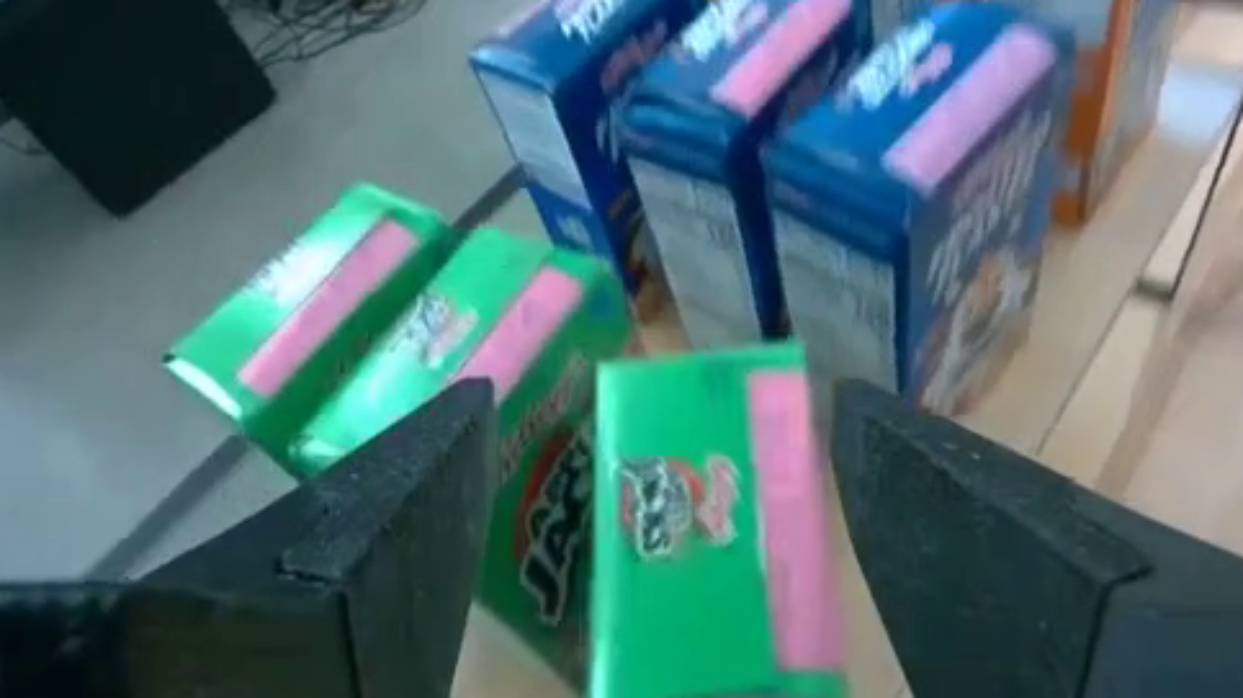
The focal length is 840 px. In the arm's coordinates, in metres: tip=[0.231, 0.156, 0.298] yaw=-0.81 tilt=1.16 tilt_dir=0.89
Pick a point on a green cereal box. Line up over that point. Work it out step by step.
Green cereal box: pixel (716, 583)
Where the gripper would land: (717, 551)
Error right in the picture ≈ -0.001 m
Error up in the picture ≈ -0.005 m
Picture right, in the arm's axes = (cos(yaw), sin(yaw)) = (cos(-0.81), sin(-0.81)) = (0.689, -0.724)
Picture up, in the arm's axes = (-sin(yaw), cos(yaw)) = (0.724, 0.689)
Move = error right × picture right + error up × picture up = -0.001 × (0.689, -0.724) + (-0.005) × (0.724, 0.689) = (-0.004, -0.003) m
Goal = tip + move = (0.231, 0.156) + (-0.004, -0.003) = (0.227, 0.153) m
Distance to move = √((-0.004)² + (-0.003)²) = 0.005 m
Lined up before the move (within 0.02 m)? 0.005 < 0.02, so yes
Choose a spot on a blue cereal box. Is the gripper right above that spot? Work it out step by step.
Blue cereal box: pixel (917, 166)
Where the gripper would land: (717, 551)
Error right in the picture ≈ 0.053 m
Error up in the picture ≈ 0.081 m
Picture right, in the arm's axes = (cos(yaw), sin(yaw)) = (cos(-0.81), sin(-0.81)) = (0.689, -0.724)
Picture up, in the arm's axes = (-sin(yaw), cos(yaw)) = (0.724, 0.689)
Move = error right × picture right + error up × picture up = 0.053 × (0.689, -0.724) + 0.081 × (0.724, 0.689) = (0.095, 0.017) m
Goal = tip + move = (0.231, 0.156) + (0.095, 0.017) = (0.326, 0.173) m
Distance to move = √(0.095² + 0.017²) = 0.097 m
Lined up (within 0.02 m)? 0.097 ≥ 0.02, so no
